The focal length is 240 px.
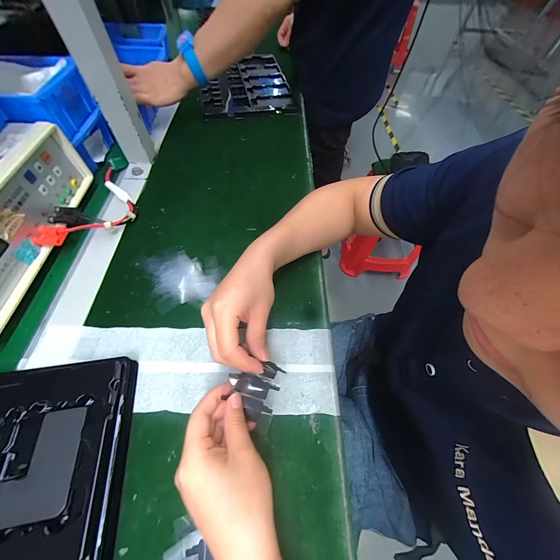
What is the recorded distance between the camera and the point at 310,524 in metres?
0.207

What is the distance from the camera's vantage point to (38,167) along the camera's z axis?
30.9cm

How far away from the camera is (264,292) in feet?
0.770

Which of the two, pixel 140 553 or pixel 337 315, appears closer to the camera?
pixel 140 553

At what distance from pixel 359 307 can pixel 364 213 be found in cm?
89.5

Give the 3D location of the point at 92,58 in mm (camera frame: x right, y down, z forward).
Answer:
(-242, -287, 309)

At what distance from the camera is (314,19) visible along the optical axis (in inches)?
18.04

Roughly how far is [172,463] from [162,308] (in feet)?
0.540

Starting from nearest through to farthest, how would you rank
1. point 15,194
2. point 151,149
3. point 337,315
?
1. point 15,194
2. point 151,149
3. point 337,315

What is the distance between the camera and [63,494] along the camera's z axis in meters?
0.190

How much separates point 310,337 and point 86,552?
251 mm

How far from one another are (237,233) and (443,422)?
0.336 meters

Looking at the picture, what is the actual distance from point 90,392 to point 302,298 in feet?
0.797

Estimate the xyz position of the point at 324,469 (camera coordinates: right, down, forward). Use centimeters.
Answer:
(4.2, 17.9, 22.6)

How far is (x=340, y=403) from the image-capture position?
42.9cm

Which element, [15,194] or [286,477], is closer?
[286,477]

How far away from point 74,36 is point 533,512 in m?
0.620

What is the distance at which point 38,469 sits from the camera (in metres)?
0.199

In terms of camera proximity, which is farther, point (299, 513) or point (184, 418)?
point (184, 418)

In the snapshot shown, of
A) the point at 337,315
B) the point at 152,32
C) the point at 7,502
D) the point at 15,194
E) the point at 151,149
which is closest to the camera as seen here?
the point at 7,502

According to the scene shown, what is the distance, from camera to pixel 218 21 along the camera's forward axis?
1.429ft

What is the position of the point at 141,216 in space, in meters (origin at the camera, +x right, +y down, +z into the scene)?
(-0.218, -0.099, 0.374)

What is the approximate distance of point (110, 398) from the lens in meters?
0.225
